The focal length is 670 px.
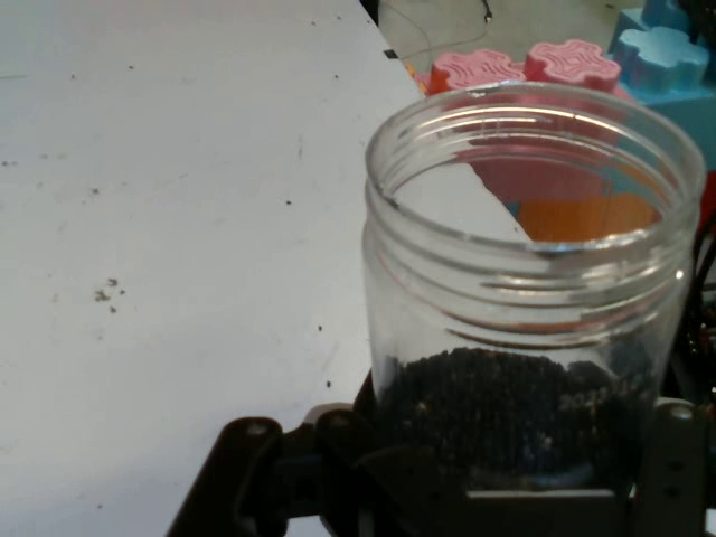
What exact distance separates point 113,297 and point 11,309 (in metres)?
0.049

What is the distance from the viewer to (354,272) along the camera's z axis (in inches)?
14.36

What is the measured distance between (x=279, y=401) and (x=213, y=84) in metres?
0.298

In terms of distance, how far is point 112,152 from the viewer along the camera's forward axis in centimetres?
44.5

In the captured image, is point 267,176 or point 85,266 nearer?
point 85,266

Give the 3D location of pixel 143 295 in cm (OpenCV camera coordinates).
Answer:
(-11.0, 1.4, 35.0)

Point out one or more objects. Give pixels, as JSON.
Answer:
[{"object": "jar", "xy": [526, 303]}]

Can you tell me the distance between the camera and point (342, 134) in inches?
18.30

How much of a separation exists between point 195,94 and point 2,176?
146 millimetres

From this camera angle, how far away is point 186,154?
1.456 ft

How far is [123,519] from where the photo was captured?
0.862 feet

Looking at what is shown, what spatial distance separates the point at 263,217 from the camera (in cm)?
39.8

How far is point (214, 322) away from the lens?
13.28 inches

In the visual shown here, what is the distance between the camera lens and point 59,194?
411 millimetres

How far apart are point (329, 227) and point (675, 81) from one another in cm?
82.5

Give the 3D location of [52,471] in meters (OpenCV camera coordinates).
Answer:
(-0.124, 0.082, 0.277)

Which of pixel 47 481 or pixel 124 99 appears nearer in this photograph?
pixel 47 481

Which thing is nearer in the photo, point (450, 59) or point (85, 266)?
point (85, 266)
